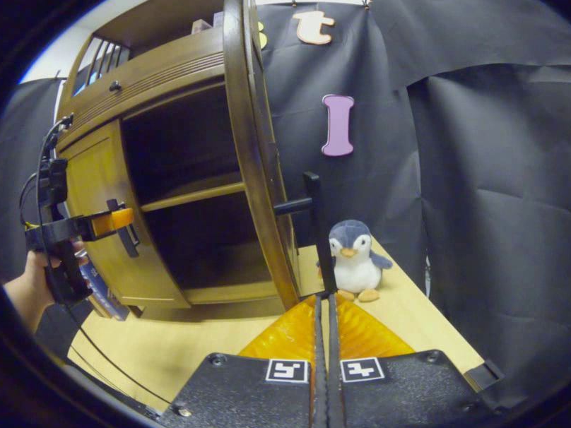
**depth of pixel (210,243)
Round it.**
roughly 80 cm

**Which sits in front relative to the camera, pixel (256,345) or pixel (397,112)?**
pixel (256,345)

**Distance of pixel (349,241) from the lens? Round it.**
roughly 48 cm

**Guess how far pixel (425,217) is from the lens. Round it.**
roughly 95 cm

